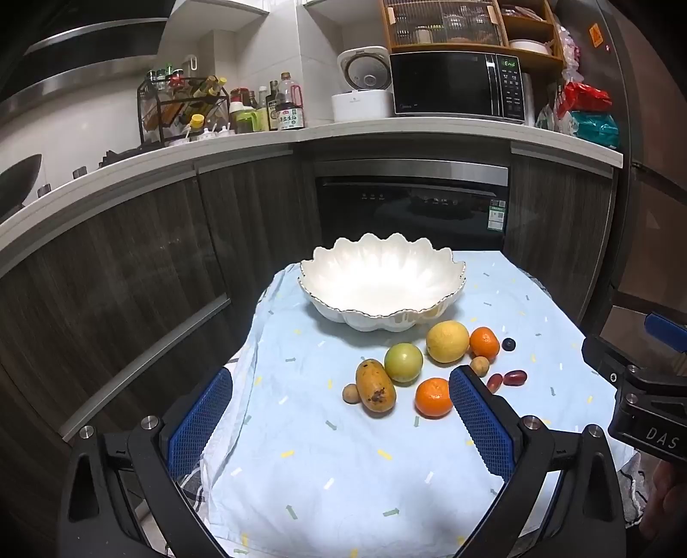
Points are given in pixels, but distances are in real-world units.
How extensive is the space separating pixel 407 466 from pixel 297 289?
0.375 metres

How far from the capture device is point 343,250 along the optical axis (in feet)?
1.739

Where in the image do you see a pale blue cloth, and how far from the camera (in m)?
(494, 292), 0.442 m

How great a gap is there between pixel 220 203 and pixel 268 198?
0.549ft

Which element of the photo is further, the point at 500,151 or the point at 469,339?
the point at 500,151

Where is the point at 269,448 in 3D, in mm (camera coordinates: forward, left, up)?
(236, 75, -165)

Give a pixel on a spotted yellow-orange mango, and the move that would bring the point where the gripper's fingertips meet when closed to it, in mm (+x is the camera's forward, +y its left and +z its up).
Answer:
(375, 387), offset (124, -35, -63)

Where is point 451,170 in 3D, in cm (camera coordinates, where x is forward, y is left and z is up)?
(58.5, -28.4, 31.3)

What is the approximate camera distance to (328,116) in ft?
3.032

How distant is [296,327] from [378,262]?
0.742 ft

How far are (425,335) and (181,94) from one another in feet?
3.483

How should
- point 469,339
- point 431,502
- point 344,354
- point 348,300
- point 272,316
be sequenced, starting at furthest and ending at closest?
point 348,300, point 272,316, point 344,354, point 469,339, point 431,502

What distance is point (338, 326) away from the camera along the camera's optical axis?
1.344ft

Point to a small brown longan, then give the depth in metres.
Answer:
(351, 393), 0.280 metres

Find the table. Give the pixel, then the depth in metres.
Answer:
(326,481), 0.202 metres

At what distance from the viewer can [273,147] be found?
0.662 m

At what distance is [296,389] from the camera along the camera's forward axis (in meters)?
0.307

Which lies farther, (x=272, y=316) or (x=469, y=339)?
(x=272, y=316)

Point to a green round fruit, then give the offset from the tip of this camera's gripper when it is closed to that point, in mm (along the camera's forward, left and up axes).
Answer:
(402, 362), offset (157, -71, -45)

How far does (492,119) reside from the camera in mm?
578

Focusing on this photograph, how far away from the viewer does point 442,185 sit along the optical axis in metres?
0.620

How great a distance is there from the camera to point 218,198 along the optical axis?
55.4 cm
